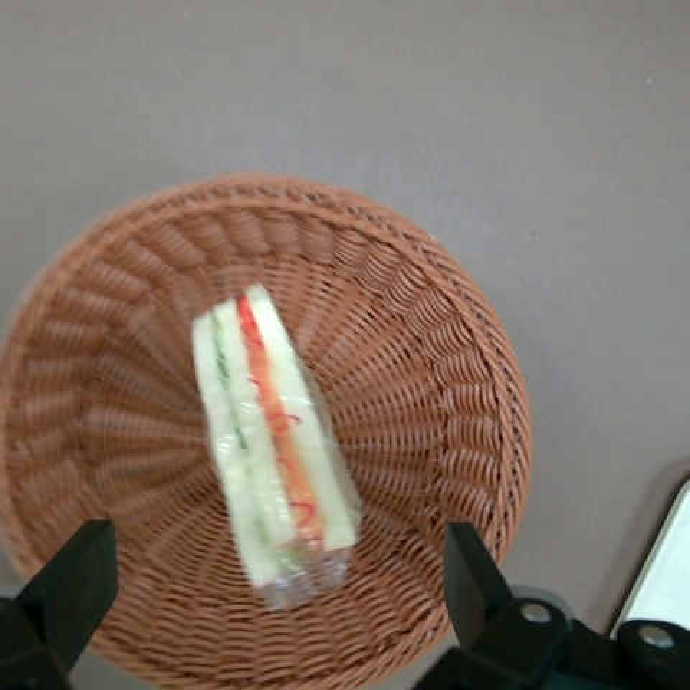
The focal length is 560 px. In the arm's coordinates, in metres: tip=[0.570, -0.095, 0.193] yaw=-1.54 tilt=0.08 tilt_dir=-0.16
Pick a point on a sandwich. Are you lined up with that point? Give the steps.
Sandwich: pixel (272, 433)
Where the gripper would land: (294, 453)
Error right in the image ≈ -0.011 m
Error up in the image ≈ 0.008 m
Image right, in the arm's axes = (cos(yaw), sin(yaw)) = (cos(-1.54), sin(-1.54)) = (0.031, -1.000)
Image up, in the arm's axes = (-sin(yaw), cos(yaw)) = (1.000, 0.031)
Move = error right · image right + error up · image up = -0.011 · (0.031, -1.000) + 0.008 · (1.000, 0.031) = (0.008, 0.011) m
New position = tip + move = (0.570, -0.095) + (0.008, 0.011) = (0.578, -0.084) m
Length of the move = √(0.008² + 0.011²) = 0.014 m
Lined up (within 0.02 m)? 0.014 < 0.02, so yes
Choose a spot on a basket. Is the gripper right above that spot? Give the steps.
Basket: pixel (51, 318)
Where the gripper would land: (294, 453)
Error right in the image ≈ -0.129 m
Error up in the image ≈ 0.060 m
Image right, in the arm's axes = (cos(yaw), sin(yaw)) = (cos(-1.54), sin(-1.54)) = (0.031, -1.000)
Image up, in the arm's axes = (-sin(yaw), cos(yaw)) = (1.000, 0.031)
Move = error right · image right + error up · image up = -0.129 · (0.031, -1.000) + 0.060 · (1.000, 0.031) = (0.056, 0.131) m
New position = tip + move = (0.570, -0.095) + (0.056, 0.131) = (0.626, 0.036) m
Length of the move = √(0.056² + 0.131²) = 0.142 m
Lined up (within 0.02 m)? 0.142 ≥ 0.02, so no
